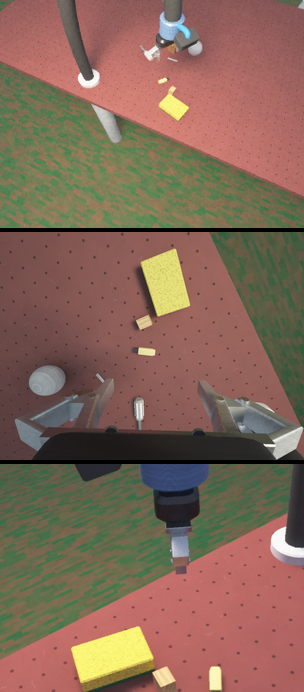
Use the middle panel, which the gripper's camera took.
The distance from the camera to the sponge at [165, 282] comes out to 259 millimetres.
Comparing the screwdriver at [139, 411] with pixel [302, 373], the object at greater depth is pixel [302, 373].
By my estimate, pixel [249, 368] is 326 millimetres from the camera.
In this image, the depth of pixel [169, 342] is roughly 319 millimetres.
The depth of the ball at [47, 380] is 295 millimetres.
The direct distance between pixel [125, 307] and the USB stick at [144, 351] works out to 103 millimetres.
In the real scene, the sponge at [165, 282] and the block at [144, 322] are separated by 82 millimetres, point to point.
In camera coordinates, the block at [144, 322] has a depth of 285 millimetres.
